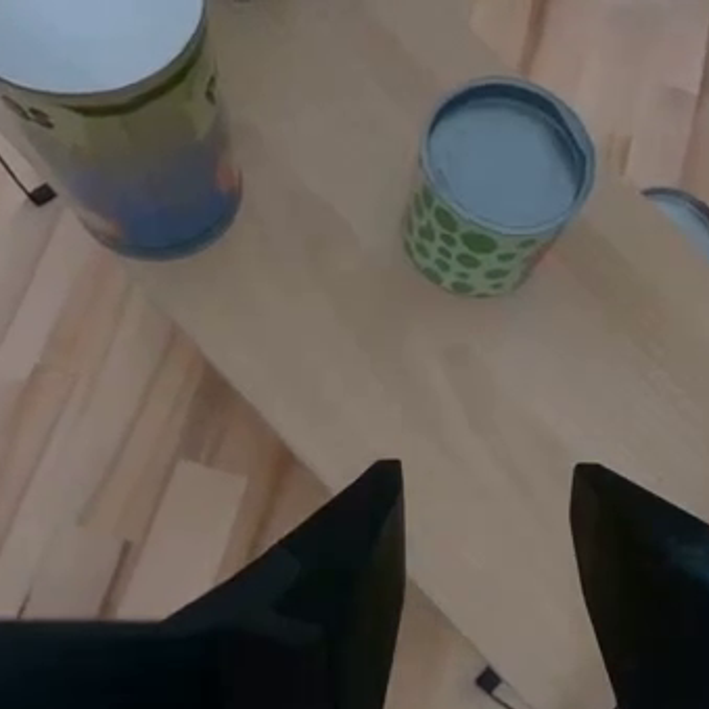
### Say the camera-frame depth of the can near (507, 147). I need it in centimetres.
I'd say 24.6 centimetres.

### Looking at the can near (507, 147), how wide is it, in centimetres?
That'd be about 5.6 centimetres.

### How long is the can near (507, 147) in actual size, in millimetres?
My estimate is 83 millimetres.

